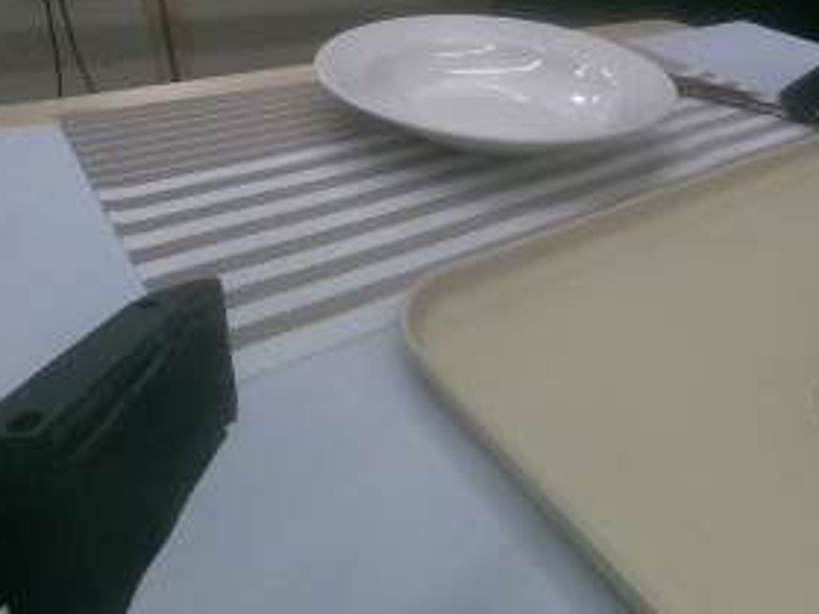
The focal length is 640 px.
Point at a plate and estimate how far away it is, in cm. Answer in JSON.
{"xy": [497, 83], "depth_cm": 43.0}
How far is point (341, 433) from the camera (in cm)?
19.0
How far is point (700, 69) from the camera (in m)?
0.522
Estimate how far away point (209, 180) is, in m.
0.308
